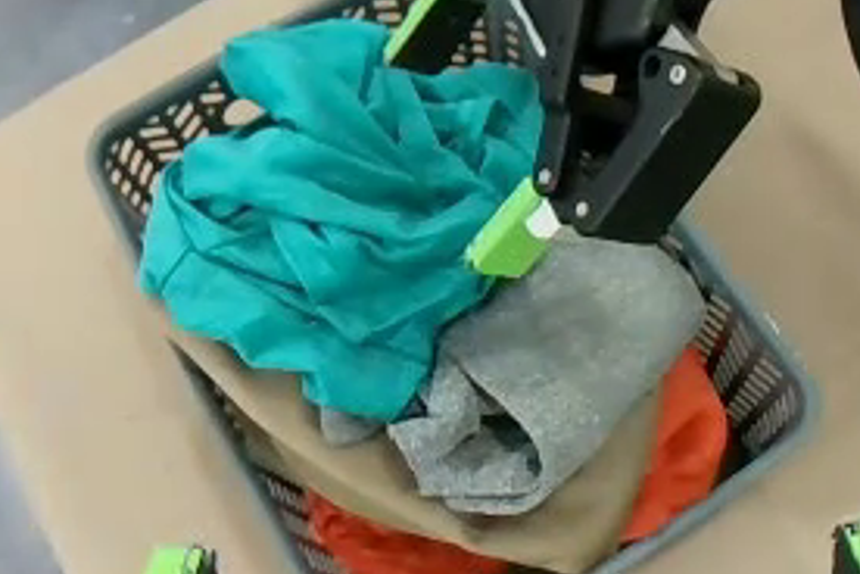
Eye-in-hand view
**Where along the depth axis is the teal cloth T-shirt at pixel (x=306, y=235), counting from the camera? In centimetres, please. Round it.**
It's roughly 40 centimetres from the lens.

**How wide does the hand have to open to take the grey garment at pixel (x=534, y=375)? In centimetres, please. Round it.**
7 centimetres wide.

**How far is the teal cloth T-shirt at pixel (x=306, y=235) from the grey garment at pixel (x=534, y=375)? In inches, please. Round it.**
About 4 inches apart.

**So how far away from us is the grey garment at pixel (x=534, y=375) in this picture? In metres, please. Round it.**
Roughly 0.41 metres from the viewpoint.

